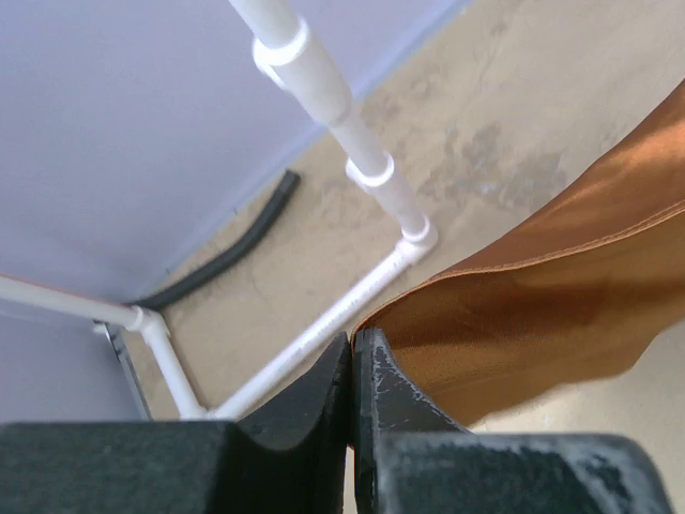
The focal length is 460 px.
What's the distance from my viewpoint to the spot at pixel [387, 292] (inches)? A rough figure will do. Depth: 22 inches.
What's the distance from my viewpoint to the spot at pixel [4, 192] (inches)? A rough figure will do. Depth: 22 inches.
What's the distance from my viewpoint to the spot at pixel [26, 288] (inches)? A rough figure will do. Depth: 20 inches.
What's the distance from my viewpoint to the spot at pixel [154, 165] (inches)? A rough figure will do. Depth: 24 inches.
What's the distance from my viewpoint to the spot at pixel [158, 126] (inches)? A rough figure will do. Depth: 23 inches.
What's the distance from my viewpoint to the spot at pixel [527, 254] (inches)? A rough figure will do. Depth: 6 inches.
